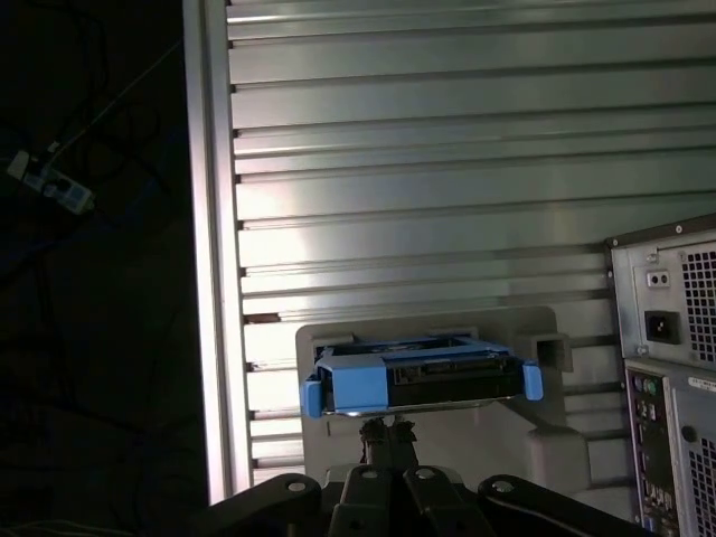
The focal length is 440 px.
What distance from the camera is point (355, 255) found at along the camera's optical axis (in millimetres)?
374

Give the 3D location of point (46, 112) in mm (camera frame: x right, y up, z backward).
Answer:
(-849, 441, -1193)

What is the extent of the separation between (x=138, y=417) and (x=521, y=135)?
1.19m

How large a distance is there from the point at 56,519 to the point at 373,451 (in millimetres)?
1418

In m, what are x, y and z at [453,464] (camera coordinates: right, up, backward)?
(0.078, -0.155, -0.358)

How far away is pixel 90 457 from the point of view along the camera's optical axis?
116.2 centimetres

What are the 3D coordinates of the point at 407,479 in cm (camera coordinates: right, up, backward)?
(1.3, -5.3, -11.4)

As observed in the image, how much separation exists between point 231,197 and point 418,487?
1.034 ft

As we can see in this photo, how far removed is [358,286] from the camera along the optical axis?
37.3cm

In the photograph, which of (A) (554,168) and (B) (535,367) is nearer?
(B) (535,367)

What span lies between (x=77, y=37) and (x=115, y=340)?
33.23 inches

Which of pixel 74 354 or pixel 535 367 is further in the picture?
pixel 74 354

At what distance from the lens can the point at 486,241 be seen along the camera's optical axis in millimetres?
377

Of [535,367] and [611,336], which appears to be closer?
[535,367]

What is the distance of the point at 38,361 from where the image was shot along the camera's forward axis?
115.9 cm

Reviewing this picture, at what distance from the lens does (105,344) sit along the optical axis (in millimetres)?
1172

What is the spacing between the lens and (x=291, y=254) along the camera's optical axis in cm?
37.4

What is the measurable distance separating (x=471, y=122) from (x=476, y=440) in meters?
0.27

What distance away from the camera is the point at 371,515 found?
91mm

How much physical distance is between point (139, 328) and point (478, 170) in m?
1.08

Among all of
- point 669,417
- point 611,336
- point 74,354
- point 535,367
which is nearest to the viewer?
point 535,367

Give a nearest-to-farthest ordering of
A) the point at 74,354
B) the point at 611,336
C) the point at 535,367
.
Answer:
the point at 535,367
the point at 611,336
the point at 74,354

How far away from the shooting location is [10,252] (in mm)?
1162
